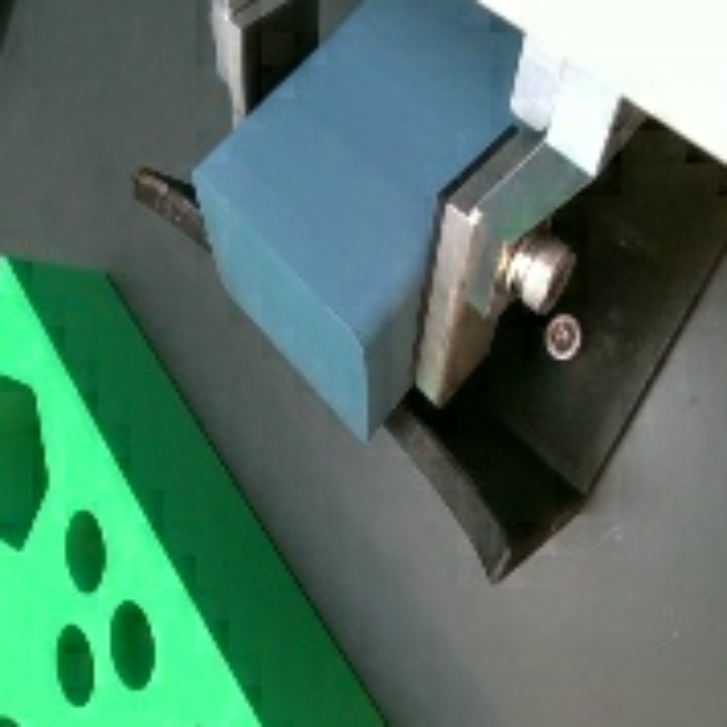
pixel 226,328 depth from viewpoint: 24.8 centimeters.
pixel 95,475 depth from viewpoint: 21.1 centimeters.
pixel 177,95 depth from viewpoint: 26.3 centimeters.
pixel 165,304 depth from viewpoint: 26.4 centimeters.
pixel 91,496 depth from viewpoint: 21.1 centimeters.
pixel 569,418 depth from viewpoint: 17.9 centimeters.
